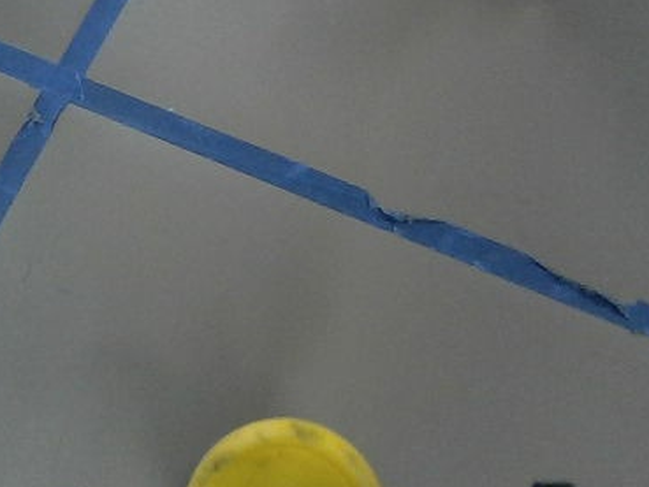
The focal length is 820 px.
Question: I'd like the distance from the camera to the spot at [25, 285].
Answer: I'd estimate 23.7 cm.

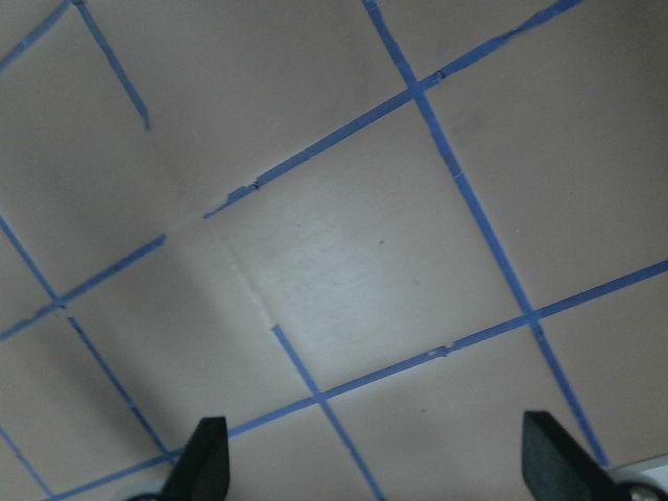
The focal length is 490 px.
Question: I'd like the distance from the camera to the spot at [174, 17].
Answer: I'd estimate 45.3 cm.

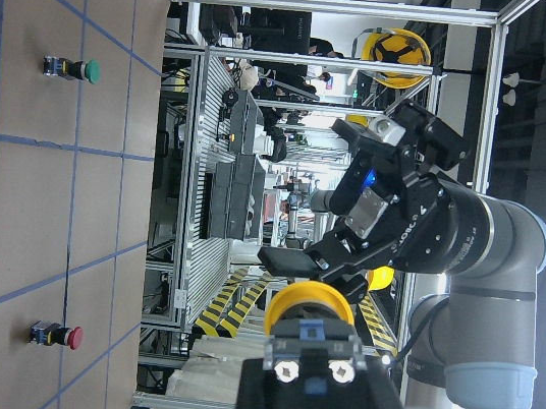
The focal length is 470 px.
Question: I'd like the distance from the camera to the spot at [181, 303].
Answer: I'd estimate 195.8 cm.

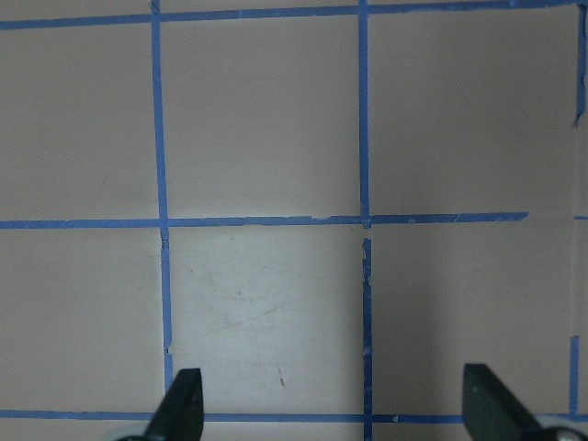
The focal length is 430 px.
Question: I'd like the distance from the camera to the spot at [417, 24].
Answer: I'd estimate 48.4 cm.

